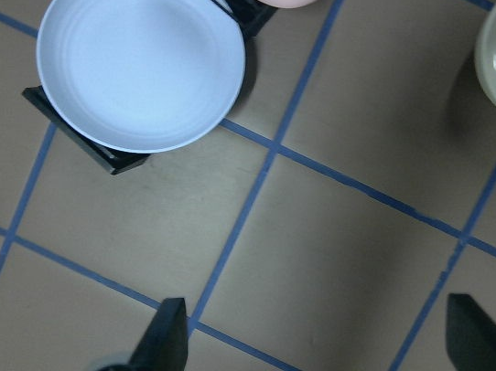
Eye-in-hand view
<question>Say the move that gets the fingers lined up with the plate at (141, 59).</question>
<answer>16.4 centimetres left; 12.4 centimetres up</answer>
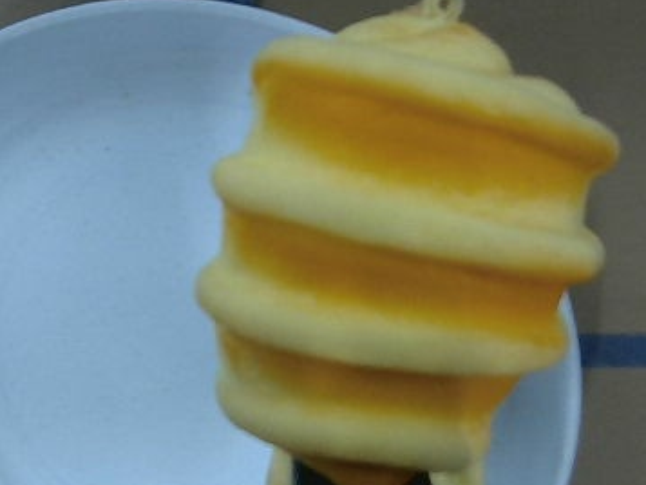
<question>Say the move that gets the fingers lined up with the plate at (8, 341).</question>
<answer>9.4 centimetres left; 0.2 centimetres up</answer>
